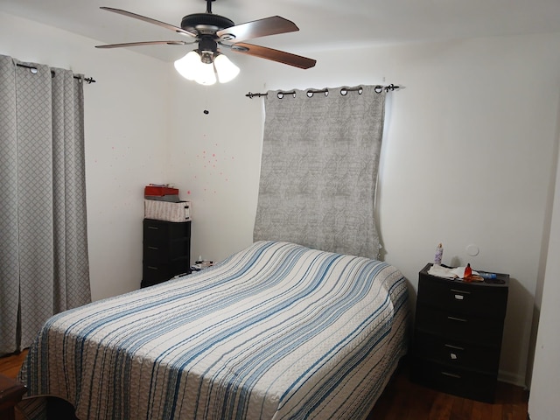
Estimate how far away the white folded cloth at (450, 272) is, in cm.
269.9
